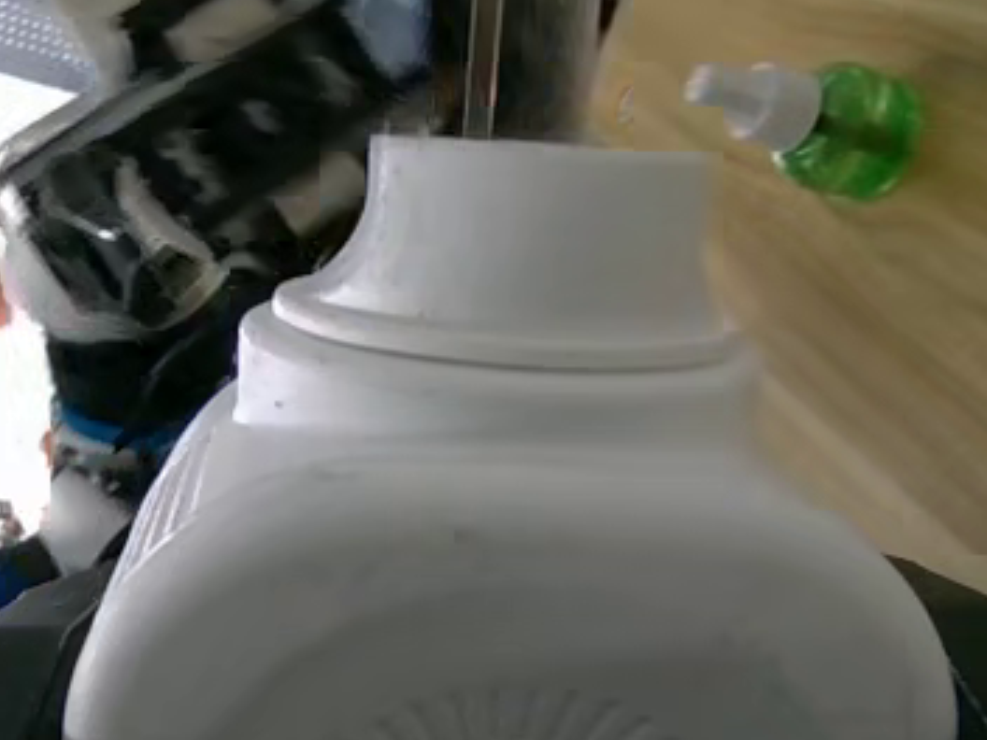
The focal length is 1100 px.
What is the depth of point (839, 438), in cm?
40.1
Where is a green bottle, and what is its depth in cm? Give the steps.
Position in the image: (842, 127)
Opposite edges: (691, 79), (912, 153)
Size in pixels = √((912 - 691)² + (153 - 79)²) = 233 px
Physical size ≈ 8.1 cm
Depth = focal length × physical size / size in pixels = 1100 × 8.1 / 233 = 38.2 cm
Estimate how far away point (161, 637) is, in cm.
6.2
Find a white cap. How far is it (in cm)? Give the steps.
Position in the image: (766, 99)
Opposite edges: (687, 78), (815, 121)
Size in pixels = √((815 - 687)² + (121 - 78)²) = 135 px
Physical size ≈ 4.6 cm
Depth = focal length × physical size / size in pixels = 1100 × 4.6 / 135 = 37.5 cm
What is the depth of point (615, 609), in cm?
6.3
